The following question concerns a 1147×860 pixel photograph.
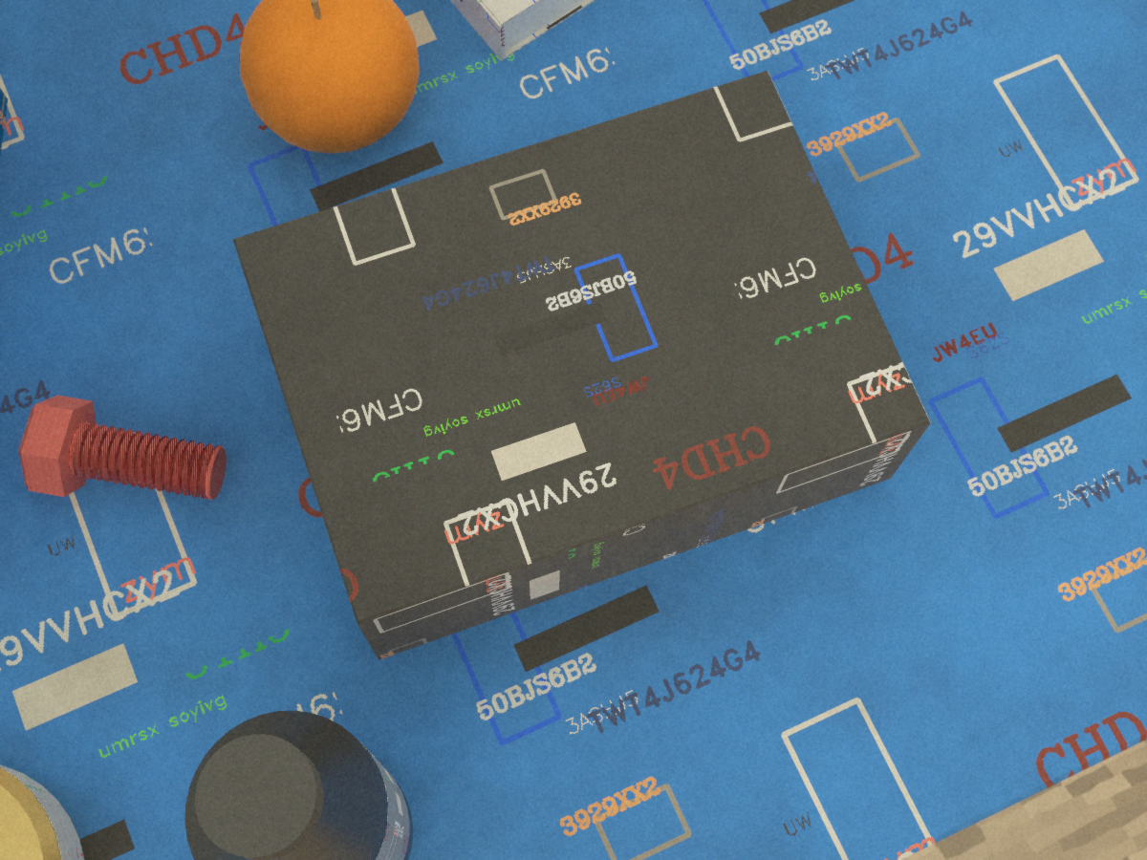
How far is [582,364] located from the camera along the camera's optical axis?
1.636 feet

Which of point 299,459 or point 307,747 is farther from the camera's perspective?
point 299,459

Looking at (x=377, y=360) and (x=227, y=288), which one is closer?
(x=377, y=360)

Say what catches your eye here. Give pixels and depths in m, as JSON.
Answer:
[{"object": "bottle", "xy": [294, 795], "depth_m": 0.379}, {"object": "box", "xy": [576, 360], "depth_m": 0.499}]

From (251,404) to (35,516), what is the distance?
0.280 feet

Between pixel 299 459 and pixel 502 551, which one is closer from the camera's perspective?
pixel 502 551

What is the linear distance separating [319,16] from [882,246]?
0.226 m

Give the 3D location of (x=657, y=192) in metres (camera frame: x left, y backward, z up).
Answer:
(-0.028, -0.519, 0.081)

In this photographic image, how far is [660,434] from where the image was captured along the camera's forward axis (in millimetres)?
491

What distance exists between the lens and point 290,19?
21.38 inches

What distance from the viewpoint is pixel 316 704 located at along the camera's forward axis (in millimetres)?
525

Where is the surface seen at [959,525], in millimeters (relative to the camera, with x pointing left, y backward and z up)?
(-139, -549, -34)

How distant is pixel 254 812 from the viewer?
1.240 feet

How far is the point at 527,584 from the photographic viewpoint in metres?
0.503

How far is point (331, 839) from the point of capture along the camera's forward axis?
400mm

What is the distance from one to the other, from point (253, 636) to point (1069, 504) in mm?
295

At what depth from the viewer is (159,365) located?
564 mm

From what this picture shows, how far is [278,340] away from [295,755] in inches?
6.44
